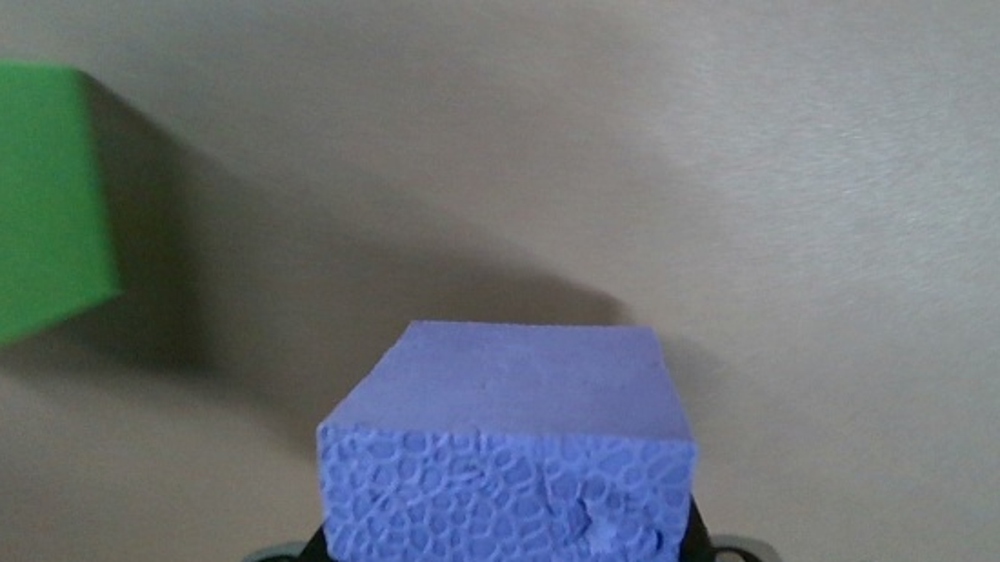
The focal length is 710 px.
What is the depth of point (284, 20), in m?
0.171
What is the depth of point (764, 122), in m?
0.173
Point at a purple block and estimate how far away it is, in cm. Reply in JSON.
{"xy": [510, 464], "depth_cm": 10.8}
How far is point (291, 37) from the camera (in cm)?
17.2
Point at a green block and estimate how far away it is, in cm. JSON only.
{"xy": [48, 264], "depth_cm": 16.4}
